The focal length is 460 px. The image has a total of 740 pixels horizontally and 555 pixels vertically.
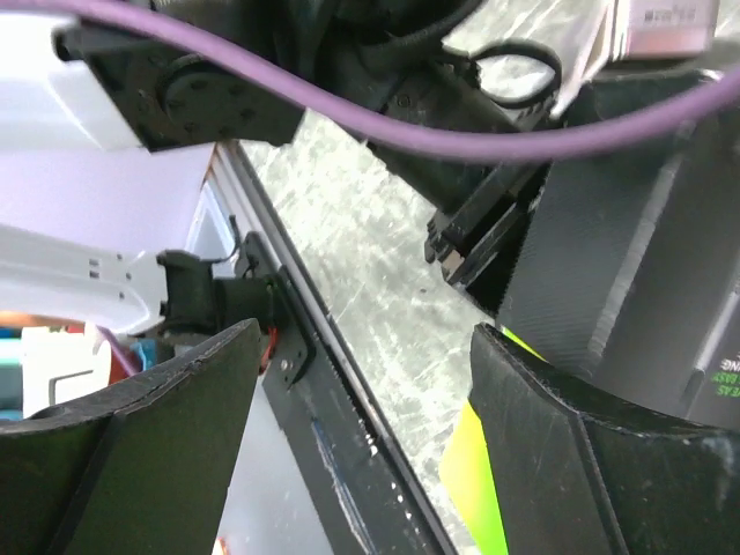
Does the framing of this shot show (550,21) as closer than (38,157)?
Yes

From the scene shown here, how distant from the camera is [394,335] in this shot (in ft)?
1.225

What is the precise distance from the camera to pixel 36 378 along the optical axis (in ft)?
6.900

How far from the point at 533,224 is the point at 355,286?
27.5 cm

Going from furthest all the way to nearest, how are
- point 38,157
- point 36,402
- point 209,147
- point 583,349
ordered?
point 36,402 → point 209,147 → point 38,157 → point 583,349

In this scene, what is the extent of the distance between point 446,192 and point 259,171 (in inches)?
16.43

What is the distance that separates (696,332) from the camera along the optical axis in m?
0.131

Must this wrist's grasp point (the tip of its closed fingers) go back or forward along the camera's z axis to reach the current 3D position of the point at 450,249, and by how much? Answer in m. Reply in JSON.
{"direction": "forward", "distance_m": 0.055}

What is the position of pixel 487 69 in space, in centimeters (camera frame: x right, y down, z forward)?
(7.4, -14.0, 30.8)

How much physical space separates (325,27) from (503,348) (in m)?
0.132

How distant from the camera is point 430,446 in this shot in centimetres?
33.9

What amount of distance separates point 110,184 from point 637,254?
2.280 feet

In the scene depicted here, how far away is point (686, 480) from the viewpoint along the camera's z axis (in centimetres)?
4.8

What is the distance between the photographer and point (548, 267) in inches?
5.70

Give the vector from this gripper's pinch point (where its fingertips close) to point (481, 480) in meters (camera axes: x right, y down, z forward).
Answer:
(0.047, 0.064, 0.032)

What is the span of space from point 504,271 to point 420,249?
14.3 centimetres

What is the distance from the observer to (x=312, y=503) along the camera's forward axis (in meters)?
0.451

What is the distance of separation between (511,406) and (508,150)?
0.073 metres

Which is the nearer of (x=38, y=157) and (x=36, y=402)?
(x=38, y=157)

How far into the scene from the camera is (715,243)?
0.419 feet

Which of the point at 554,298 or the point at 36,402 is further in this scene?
the point at 36,402

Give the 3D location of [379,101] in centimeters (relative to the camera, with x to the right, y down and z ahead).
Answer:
(0.1, -7.5, 19.7)

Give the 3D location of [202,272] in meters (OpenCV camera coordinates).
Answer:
(-0.176, -0.003, 0.454)

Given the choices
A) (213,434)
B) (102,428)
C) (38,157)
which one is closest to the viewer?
(102,428)

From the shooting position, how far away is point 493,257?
0.676ft

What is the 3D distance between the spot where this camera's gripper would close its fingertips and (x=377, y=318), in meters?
0.242

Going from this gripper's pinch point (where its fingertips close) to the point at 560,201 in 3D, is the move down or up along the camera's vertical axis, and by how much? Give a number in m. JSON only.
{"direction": "up", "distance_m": 0.042}
